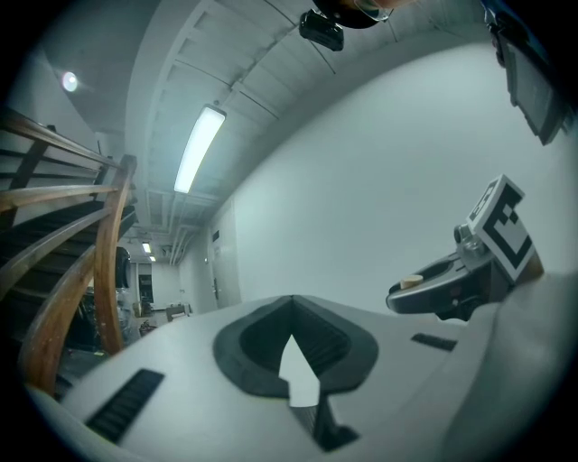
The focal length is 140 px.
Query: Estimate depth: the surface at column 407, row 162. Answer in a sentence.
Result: From the look of it, the surface at column 407, row 162 is 442 millimetres from the camera.
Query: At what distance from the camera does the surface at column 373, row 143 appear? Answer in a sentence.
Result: Relative to the camera, the surface at column 373, row 143 sits at a depth of 538 millimetres.
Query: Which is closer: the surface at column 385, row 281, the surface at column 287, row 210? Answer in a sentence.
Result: Between the surface at column 385, row 281 and the surface at column 287, row 210, the one that comes first in depth is the surface at column 385, row 281.
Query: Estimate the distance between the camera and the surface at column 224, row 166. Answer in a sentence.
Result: The camera is separated from the surface at column 224, row 166 by 1377 millimetres.
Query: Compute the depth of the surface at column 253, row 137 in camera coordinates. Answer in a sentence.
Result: From the viewpoint of this photo, the surface at column 253, row 137 is 1142 millimetres away.
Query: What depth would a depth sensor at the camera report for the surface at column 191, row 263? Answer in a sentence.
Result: In this image, the depth of the surface at column 191, row 263 is roughly 2490 millimetres.
